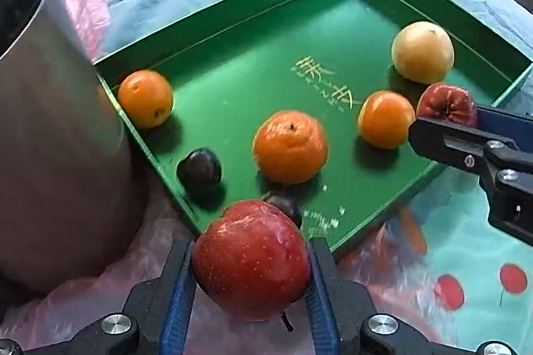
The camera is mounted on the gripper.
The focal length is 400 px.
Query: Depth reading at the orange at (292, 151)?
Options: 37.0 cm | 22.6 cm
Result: 22.6 cm
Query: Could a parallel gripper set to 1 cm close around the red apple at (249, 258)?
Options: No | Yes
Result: No
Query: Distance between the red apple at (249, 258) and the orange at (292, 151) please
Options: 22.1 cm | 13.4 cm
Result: 13.4 cm
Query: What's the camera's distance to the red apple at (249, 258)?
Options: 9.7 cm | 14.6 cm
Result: 9.7 cm
